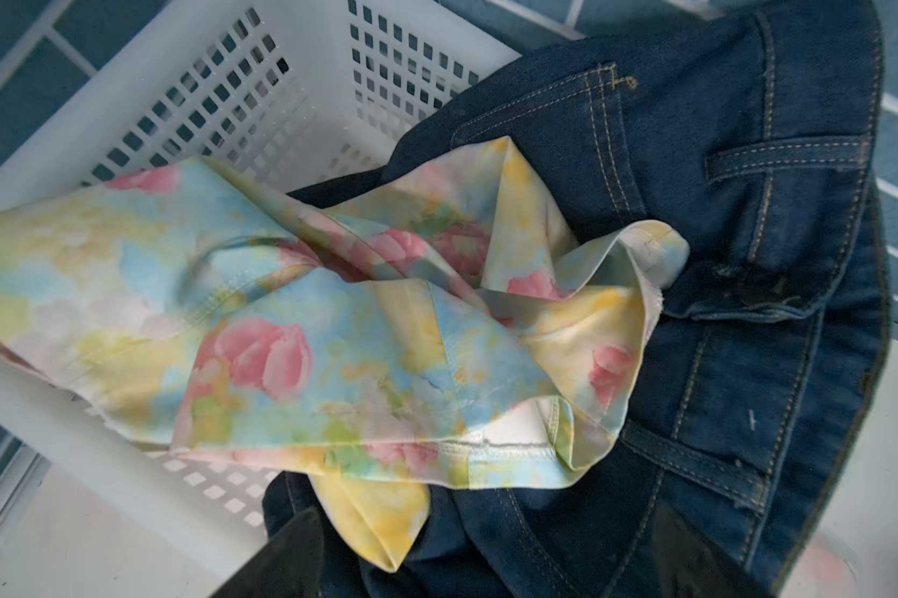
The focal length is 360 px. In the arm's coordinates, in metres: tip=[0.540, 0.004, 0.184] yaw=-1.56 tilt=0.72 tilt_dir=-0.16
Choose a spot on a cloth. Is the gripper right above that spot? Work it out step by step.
Cloth: pixel (396, 341)
Where the gripper would land: (459, 471)
Gap right in the picture ≈ -0.030 m
Gap up in the picture ≈ 0.054 m
Picture right, in the arm's axes = (cos(yaw), sin(yaw)) = (cos(-1.56), sin(-1.56)) = (0.011, -1.000)
Picture up, in the arm's axes = (-sin(yaw), cos(yaw)) = (1.000, 0.011)
Move = gap right × picture right + gap up × picture up = -0.030 × (0.011, -1.000) + 0.054 × (1.000, 0.011) = (0.054, 0.031) m
Goal = tip + move = (0.540, 0.004) + (0.054, 0.031) = (0.594, 0.035) m
Length of the move = √(0.054² + 0.031²) = 0.062 m
Lined up (within 0.02 m)? 0.062 ≥ 0.02, so no
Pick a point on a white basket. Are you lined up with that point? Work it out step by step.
White basket: pixel (285, 70)
Where the gripper would land: (459, 471)
Gap right in the picture ≈ -0.122 m
Gap up in the picture ≈ 0.247 m
Picture right, in the arm's axes = (cos(yaw), sin(yaw)) = (cos(-1.56), sin(-1.56)) = (0.011, -1.000)
Picture up, in the arm's axes = (-sin(yaw), cos(yaw)) = (1.000, 0.011)
Move = gap right × picture right + gap up × picture up = -0.122 × (0.011, -1.000) + 0.247 × (1.000, 0.011) = (0.246, 0.125) m
Goal = tip + move = (0.540, 0.004) + (0.246, 0.125) = (0.786, 0.129) m
Length of the move = √(0.246² + 0.125²) = 0.276 m
Lined up (within 0.02 m)? 0.276 ≥ 0.02, so no
